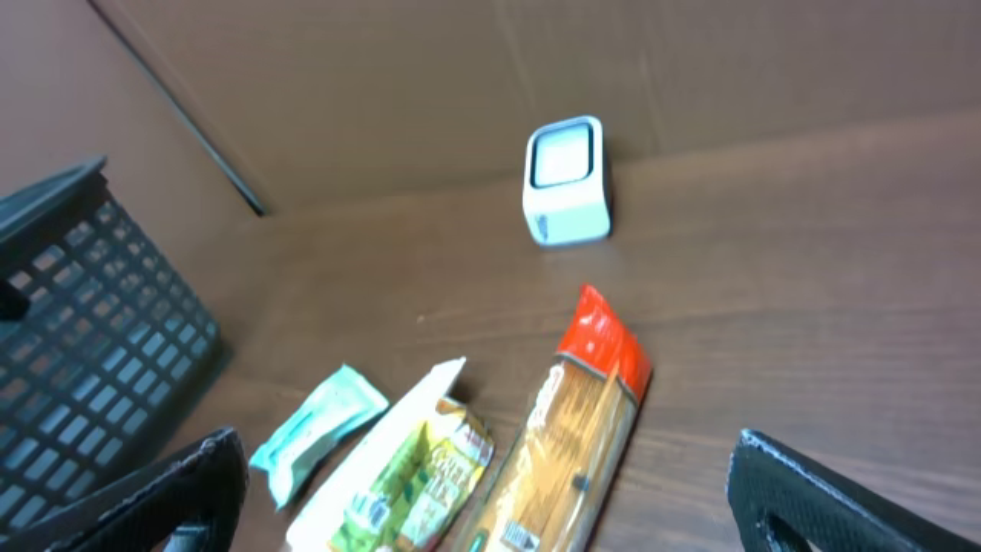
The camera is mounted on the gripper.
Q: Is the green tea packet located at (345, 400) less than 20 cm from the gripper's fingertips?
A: nope
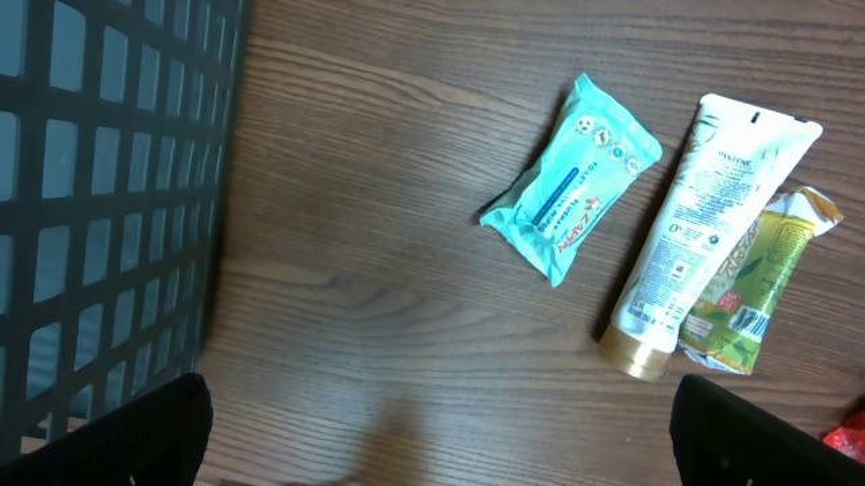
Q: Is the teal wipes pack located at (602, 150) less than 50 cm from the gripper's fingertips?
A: yep
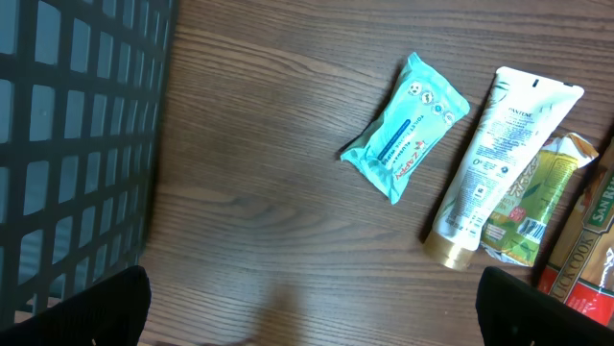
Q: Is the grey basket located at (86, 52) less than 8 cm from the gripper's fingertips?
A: nope
